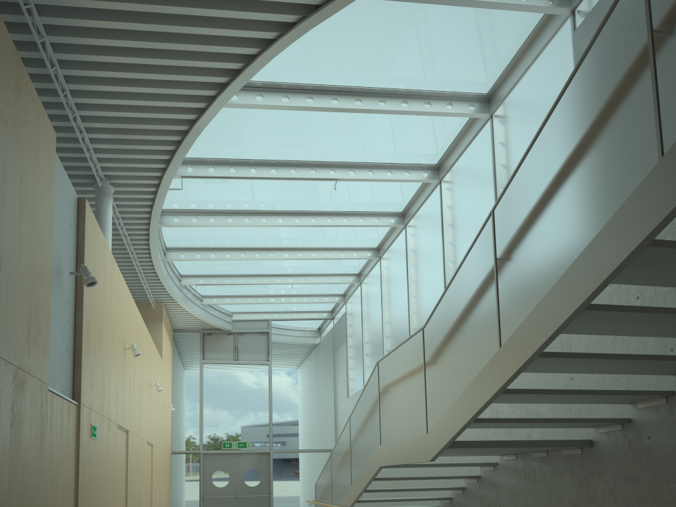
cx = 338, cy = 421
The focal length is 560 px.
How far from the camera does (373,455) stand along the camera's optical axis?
6.81 metres

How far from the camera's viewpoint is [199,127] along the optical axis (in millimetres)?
6394

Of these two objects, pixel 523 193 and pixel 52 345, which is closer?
pixel 523 193

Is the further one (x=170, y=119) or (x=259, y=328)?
(x=259, y=328)

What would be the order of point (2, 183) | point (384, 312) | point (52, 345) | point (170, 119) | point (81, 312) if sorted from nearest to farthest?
1. point (2, 183)
2. point (52, 345)
3. point (81, 312)
4. point (170, 119)
5. point (384, 312)

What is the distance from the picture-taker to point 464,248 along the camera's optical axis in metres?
8.03

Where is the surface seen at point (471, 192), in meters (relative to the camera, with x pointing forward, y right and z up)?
(7.80, 1.86, 3.18)

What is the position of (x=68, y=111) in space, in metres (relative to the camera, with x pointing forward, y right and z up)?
(5.68, -2.72, 3.14)

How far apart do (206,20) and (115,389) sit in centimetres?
419

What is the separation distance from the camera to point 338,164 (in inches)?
335

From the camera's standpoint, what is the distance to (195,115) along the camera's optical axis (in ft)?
20.5

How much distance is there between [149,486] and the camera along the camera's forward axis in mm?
10910

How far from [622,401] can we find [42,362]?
4533mm

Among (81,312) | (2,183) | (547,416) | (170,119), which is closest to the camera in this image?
(2,183)

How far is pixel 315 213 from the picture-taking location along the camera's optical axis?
10.2m

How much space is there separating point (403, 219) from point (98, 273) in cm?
624

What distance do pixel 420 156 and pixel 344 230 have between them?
110 inches

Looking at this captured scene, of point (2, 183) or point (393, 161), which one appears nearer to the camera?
point (2, 183)

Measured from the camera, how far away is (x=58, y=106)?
5923 millimetres

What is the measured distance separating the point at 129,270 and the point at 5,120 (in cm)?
785

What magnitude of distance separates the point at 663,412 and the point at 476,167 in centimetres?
476

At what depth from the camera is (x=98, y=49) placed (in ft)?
17.1

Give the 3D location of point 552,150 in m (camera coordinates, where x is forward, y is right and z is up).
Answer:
(3.20, 1.22, 1.54)
